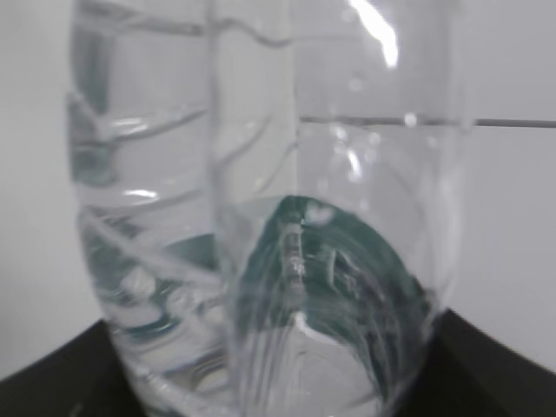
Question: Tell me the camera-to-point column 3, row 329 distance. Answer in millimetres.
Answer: 251 mm

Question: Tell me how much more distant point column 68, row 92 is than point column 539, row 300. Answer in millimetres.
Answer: 85 mm

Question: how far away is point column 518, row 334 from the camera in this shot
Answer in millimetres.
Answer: 235 mm

